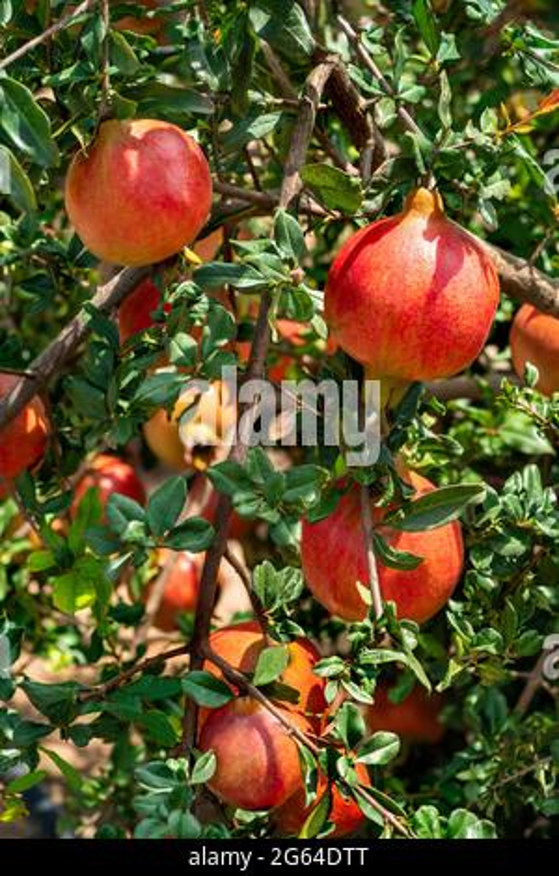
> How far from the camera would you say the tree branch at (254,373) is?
approximately 1.195 meters
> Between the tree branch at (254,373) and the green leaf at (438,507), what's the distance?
approximately 0.122 meters
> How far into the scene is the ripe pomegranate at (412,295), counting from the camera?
approximately 1.134 meters
